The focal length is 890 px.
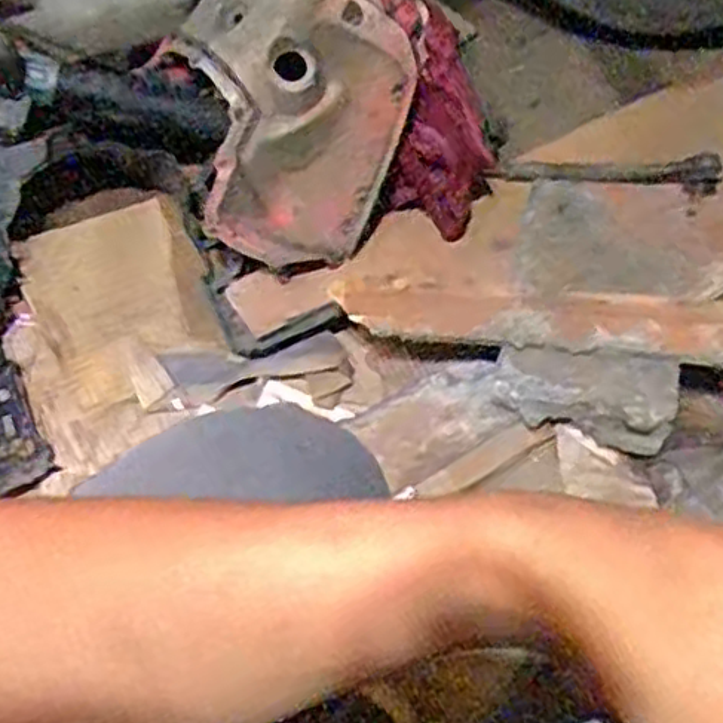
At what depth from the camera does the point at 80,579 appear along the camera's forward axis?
0.834 ft

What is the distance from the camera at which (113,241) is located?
2.912 ft

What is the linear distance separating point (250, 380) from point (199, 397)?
5.3 cm

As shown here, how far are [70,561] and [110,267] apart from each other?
2.186 feet

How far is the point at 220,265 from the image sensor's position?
914 millimetres

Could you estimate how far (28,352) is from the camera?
86.9cm

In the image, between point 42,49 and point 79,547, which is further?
point 42,49

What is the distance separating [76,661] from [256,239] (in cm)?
68.9

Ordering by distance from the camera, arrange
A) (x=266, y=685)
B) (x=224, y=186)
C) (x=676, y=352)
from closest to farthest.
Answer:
(x=266, y=685) → (x=676, y=352) → (x=224, y=186)

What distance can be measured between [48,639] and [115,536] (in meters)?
0.032

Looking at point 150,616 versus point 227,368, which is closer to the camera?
point 150,616

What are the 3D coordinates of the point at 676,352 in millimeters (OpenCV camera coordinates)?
(283, -8, 795)

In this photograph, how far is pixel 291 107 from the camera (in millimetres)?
877

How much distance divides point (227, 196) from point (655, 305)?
428mm

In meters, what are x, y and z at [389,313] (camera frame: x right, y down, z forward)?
(0.027, -0.045, 0.838)

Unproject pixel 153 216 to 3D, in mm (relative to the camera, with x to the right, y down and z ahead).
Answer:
(-211, -148, 900)

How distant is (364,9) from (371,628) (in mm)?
754

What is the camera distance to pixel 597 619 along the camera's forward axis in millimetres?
210

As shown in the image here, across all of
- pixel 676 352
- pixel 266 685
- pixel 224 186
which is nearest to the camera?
pixel 266 685

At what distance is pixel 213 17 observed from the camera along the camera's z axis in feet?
2.772

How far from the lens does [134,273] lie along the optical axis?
0.896 meters

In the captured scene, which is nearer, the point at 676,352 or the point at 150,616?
the point at 150,616

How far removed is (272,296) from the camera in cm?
91.9
